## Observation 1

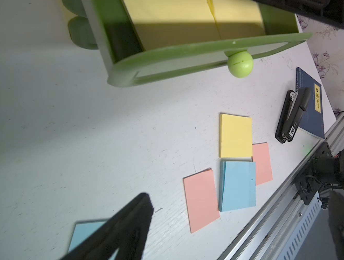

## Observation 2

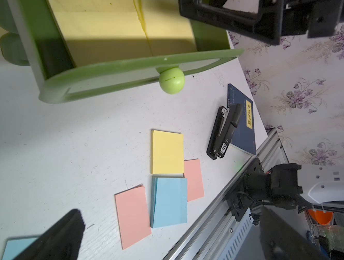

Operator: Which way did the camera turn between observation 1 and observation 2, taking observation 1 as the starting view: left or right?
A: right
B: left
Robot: A
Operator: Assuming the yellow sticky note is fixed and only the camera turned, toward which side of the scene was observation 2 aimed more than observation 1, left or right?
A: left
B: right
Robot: B
